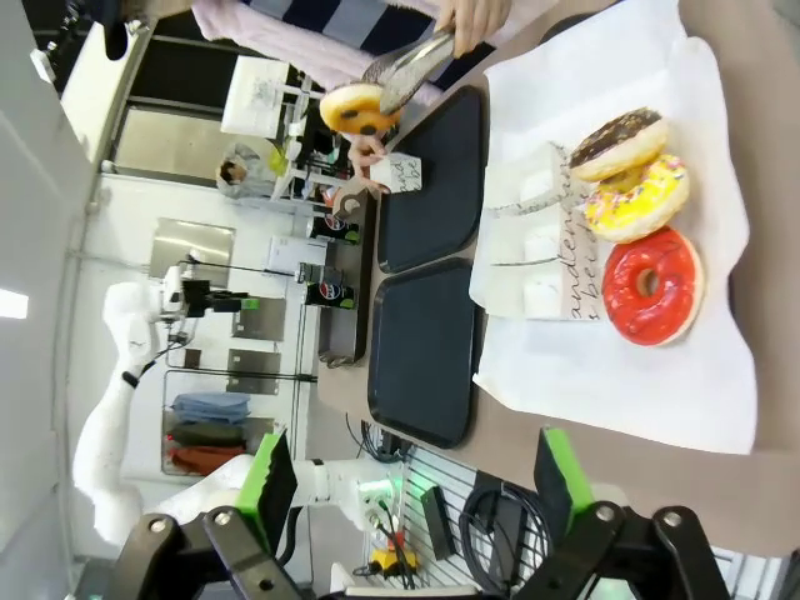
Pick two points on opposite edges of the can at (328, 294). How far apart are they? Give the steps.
Real size ≈ 9.6 cm
Edges: (305, 292), (354, 297)
Size in pixels = √((354 - 305)² + (297 - 292)²) = 49 px
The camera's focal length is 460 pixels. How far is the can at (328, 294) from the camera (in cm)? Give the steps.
Distance from the camera = focal length · real size / size in pixels = 460 · 9.6 / 49 = 90.1 cm
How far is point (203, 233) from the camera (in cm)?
306.1
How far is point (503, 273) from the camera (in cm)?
44.0
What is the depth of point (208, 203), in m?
3.06
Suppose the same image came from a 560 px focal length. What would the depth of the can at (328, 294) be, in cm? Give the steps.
Distance from the camera = focal length · real size / size in pixels = 560 · 9.6 / 49 = 109.7 cm
